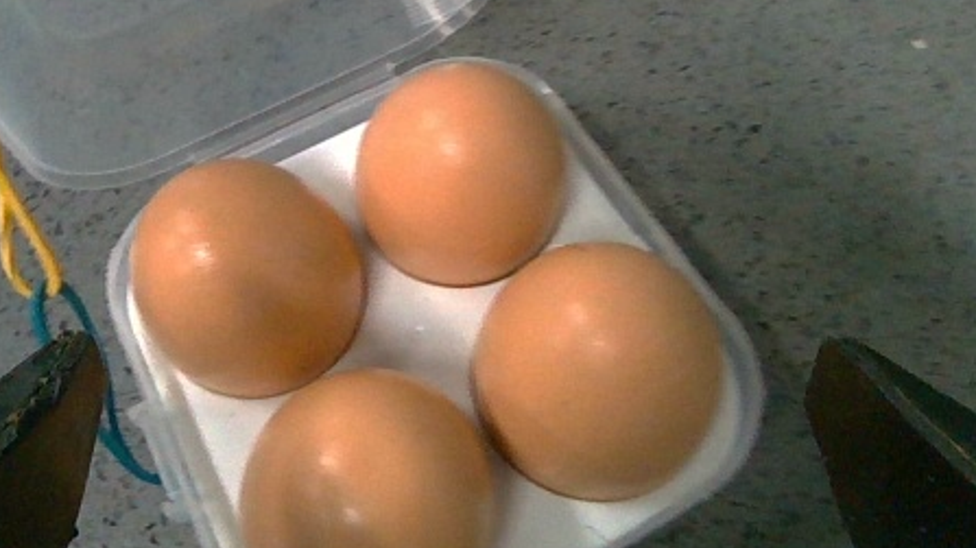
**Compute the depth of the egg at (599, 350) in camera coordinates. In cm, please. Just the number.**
13.3

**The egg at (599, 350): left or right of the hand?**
right

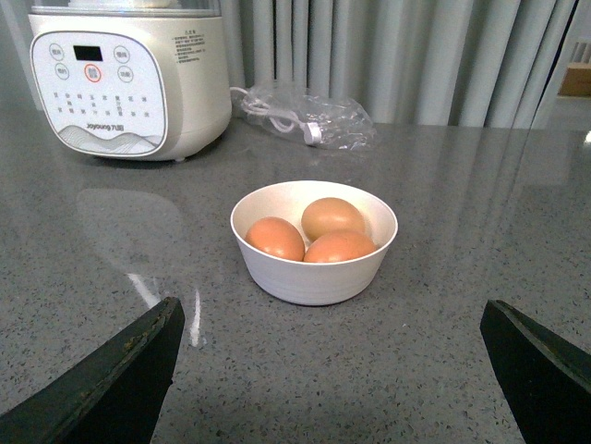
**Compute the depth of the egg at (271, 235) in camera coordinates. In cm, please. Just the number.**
25.6

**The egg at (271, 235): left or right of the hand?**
left

